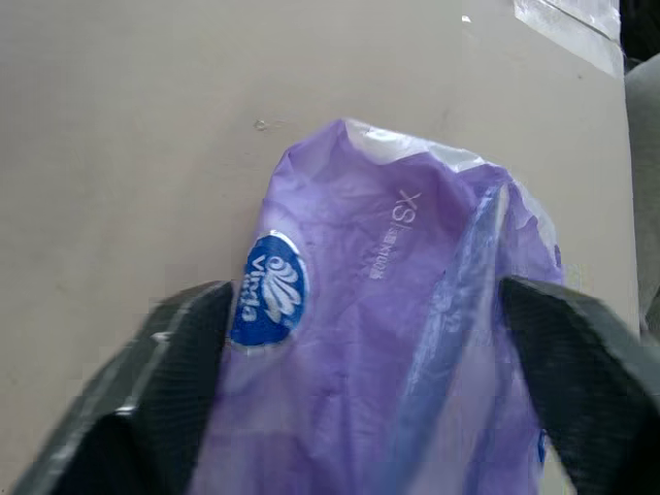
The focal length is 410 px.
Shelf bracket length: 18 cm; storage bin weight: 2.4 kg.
> The purple tissue pack at pixel [392, 309] — depth (cm)?
10.5
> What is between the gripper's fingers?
A purple Vinda pack
> Which lies at the greater depth: the spot at pixel [161, 387] or the spot at pixel [338, 303]?
spot at pixel [338, 303]
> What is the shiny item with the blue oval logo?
A purple plastic pack
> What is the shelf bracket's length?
The shelf bracket is 18 cm long.
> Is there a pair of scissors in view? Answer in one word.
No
> If I'm looking through this camera, how far away is the spot at pixel [176, 226] (cm)?
13.1
